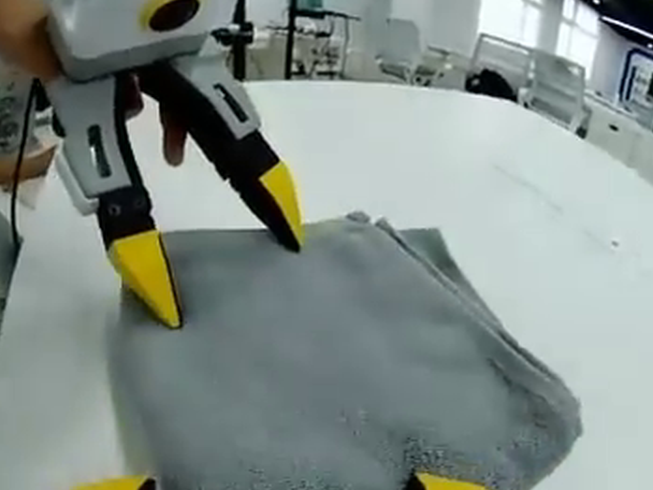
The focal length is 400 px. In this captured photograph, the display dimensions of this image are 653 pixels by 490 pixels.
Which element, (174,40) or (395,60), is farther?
(395,60)

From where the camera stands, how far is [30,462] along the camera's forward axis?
0.13 meters

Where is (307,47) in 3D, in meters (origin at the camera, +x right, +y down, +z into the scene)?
(-0.074, -1.246, 2.274)

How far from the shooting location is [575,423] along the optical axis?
12.9cm

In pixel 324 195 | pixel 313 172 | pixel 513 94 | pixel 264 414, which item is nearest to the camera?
pixel 264 414

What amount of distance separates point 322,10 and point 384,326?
6.511 feet

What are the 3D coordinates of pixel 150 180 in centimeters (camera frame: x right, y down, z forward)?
(-17.5, -7.1, 37.3)

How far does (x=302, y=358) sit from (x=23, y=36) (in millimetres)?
212

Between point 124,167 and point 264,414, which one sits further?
point 124,167

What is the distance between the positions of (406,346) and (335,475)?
0.224ft

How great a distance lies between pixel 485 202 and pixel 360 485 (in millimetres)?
366

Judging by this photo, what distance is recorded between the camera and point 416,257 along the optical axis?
0.697ft

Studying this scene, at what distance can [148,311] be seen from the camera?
17.3 cm

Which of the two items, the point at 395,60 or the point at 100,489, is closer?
the point at 100,489

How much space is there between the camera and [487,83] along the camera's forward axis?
8.014 ft

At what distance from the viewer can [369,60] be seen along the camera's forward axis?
3.23 metres

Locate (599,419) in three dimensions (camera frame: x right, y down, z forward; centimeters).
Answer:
(18.1, 9.9, 19.1)

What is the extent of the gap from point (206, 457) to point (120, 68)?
174 millimetres

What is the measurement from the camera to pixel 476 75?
2519 millimetres

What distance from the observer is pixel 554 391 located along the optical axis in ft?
0.46

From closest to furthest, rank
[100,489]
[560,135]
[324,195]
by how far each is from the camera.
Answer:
[100,489] < [324,195] < [560,135]

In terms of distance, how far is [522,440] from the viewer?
128 millimetres

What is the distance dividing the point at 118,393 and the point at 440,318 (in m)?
0.16
